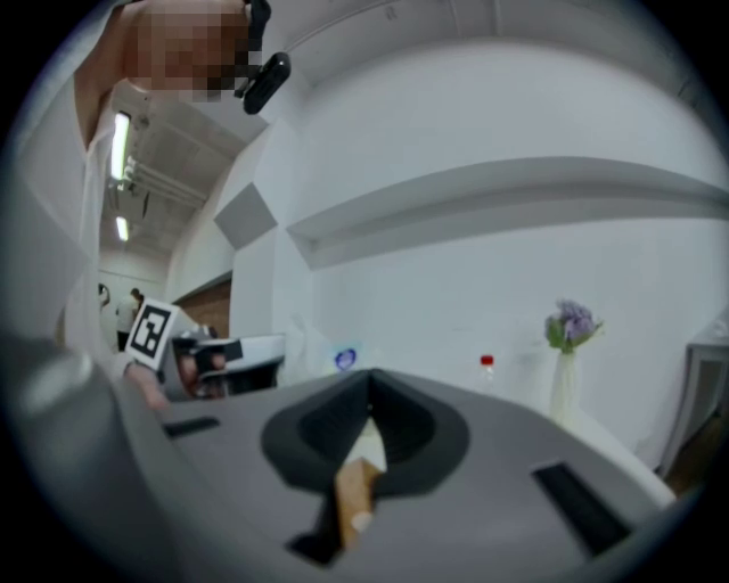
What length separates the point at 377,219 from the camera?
2.156ft

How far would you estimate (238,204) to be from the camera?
598 millimetres

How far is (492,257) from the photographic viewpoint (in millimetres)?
466

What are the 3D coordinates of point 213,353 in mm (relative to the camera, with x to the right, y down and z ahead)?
(-146, 61, 124)

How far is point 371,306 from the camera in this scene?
613 millimetres

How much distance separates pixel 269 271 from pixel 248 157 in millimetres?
641

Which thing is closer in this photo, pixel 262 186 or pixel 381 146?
pixel 381 146

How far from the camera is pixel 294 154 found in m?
0.736

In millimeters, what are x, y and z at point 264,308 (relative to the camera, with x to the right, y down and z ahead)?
(-389, 73, 587)

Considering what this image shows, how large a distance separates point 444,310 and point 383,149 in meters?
0.585

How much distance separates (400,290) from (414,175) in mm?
365

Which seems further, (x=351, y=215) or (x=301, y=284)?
(x=301, y=284)

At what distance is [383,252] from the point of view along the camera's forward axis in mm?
626

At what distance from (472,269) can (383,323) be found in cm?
34.3

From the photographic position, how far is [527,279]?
1.349 ft

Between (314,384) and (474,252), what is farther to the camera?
(474,252)

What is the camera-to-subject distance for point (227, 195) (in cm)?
64.7

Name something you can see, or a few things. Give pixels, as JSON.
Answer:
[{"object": "holder", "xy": [357, 490]}]
